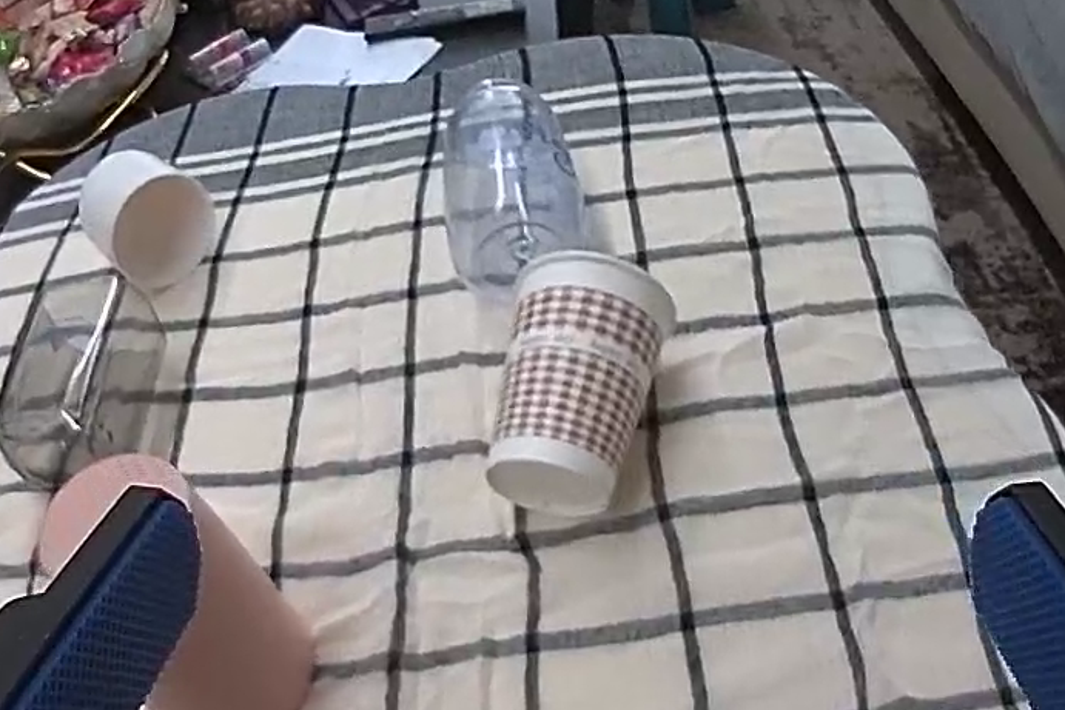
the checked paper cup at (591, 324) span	10.9 cm
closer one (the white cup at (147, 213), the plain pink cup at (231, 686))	the plain pink cup
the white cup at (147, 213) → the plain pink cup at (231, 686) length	28.0 cm
